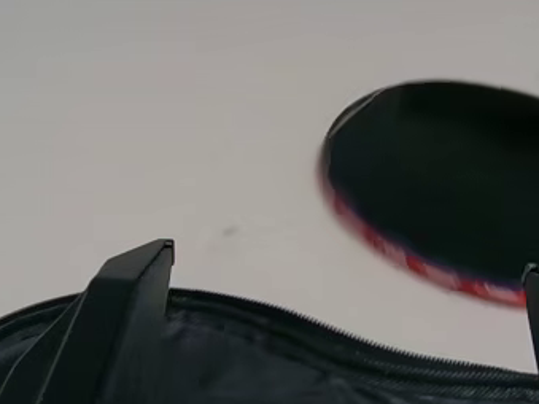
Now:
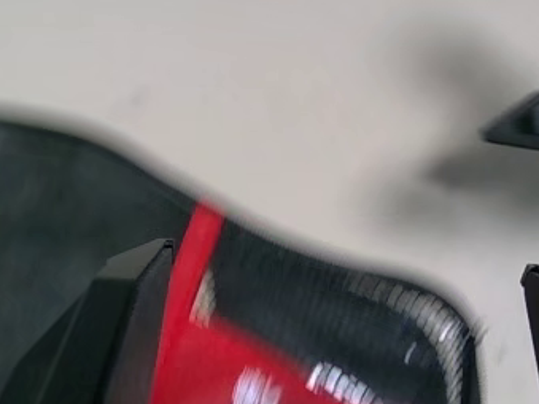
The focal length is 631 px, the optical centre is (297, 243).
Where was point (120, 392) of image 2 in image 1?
on the gripper
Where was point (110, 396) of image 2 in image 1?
on the gripper
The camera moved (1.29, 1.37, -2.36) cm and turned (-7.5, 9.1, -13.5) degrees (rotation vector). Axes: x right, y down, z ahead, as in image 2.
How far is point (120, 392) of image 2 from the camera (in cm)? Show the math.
Match in image 1: it moves with the camera, so can't triangulate
Depth by eye ~ 8.9 cm
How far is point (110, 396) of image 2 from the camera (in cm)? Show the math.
Match in image 1: it moves with the camera, so can't triangulate
Depth by eye ~ 8.4 cm
